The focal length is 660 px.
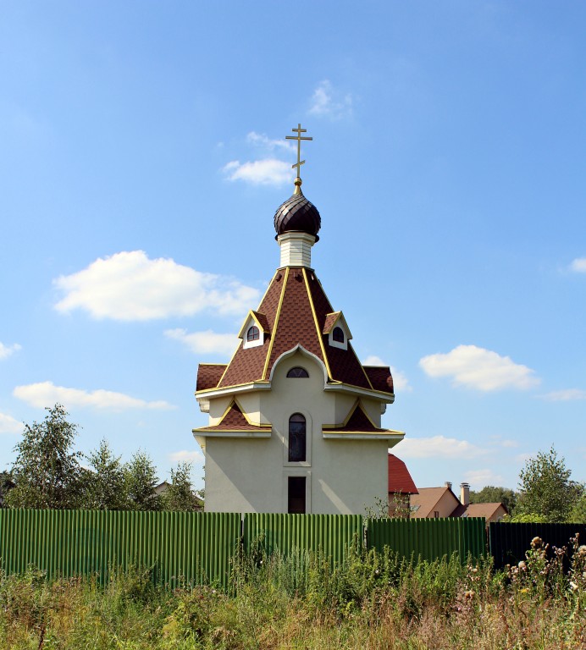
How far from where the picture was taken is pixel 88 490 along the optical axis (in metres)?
27.6

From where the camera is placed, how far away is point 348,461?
757 inches

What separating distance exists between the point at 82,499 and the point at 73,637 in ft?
65.3

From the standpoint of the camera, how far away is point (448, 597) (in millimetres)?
10219

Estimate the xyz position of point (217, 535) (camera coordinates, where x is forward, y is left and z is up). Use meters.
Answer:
(11.80, 1.35, -3.75)

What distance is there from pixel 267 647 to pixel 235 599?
194 cm

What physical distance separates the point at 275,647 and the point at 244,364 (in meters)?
13.3

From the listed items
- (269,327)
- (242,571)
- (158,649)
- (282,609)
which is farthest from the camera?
(269,327)

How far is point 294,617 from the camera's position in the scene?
838cm

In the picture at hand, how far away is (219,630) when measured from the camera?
7.84m

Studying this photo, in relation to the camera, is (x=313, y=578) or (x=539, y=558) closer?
(x=539, y=558)

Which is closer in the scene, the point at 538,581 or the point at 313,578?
the point at 538,581

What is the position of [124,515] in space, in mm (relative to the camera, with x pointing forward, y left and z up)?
(12133, 3100, -3504)

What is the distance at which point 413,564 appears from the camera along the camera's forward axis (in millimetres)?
11523

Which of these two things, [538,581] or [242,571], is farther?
[242,571]

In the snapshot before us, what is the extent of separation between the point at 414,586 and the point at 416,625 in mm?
1267

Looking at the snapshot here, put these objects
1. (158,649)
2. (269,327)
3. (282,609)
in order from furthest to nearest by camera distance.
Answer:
1. (269,327)
2. (282,609)
3. (158,649)

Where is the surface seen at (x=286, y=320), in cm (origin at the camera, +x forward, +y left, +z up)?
(2095, 20, 15)

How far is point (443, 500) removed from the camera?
5538 centimetres

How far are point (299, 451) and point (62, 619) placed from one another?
10.9m

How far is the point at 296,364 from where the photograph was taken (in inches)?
779

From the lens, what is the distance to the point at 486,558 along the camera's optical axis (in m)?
12.1

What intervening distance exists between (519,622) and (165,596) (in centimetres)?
649
